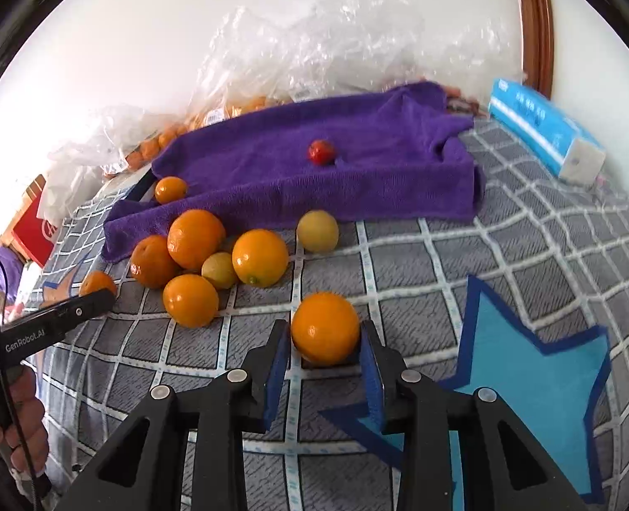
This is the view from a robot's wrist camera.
Input: From where the camera is, is the spot at x=148, y=167 the more distant one compared to the spot at x=117, y=299? Return a boolean.
Output: True
Input: How far from the spot at x=117, y=299 is the spot at x=498, y=272? A rough figure will do.
Output: 0.28 m.
Input: Does the spot at x=417, y=367 or the spot at x=282, y=48 sit farther from the camera?
Output: The spot at x=282, y=48.
Input: Identify whichever of the spot at x=384, y=211 and the spot at x=498, y=272 lies farther from the camera.
Output: The spot at x=384, y=211.
